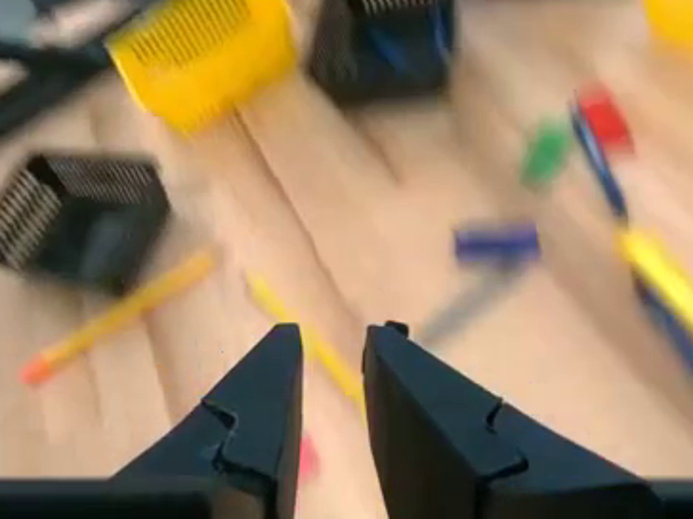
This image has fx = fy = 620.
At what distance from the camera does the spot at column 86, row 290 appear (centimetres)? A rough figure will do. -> 48 cm or so.
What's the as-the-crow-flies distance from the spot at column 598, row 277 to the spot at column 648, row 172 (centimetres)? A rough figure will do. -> Somewhere around 8 cm.
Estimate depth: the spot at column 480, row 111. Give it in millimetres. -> Looks like 465 mm.
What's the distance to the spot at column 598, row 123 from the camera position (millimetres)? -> Approximately 423 mm.
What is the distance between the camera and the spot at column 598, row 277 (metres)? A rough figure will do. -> It's roughly 0.37 m from the lens.
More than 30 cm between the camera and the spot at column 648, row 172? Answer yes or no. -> Yes
